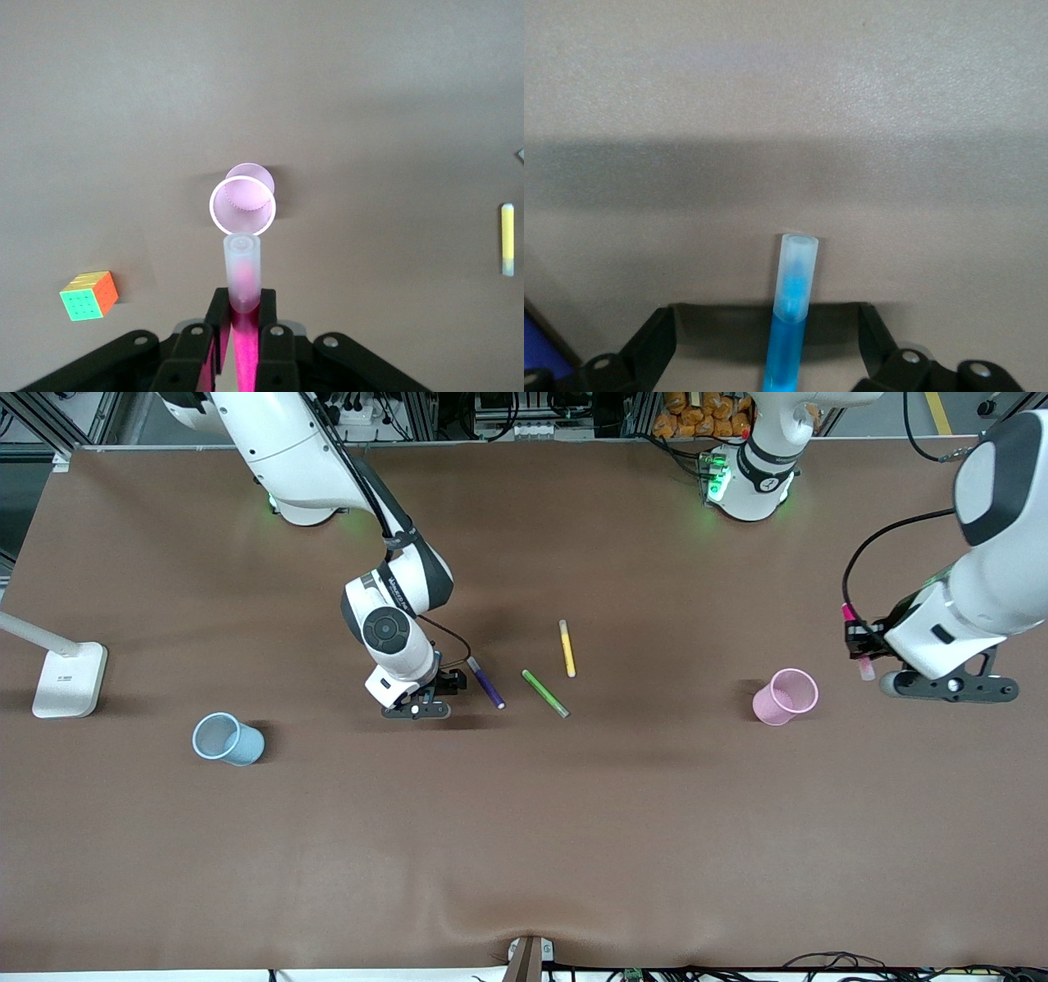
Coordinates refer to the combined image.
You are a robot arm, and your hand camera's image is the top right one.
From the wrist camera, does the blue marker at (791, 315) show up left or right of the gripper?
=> Right.
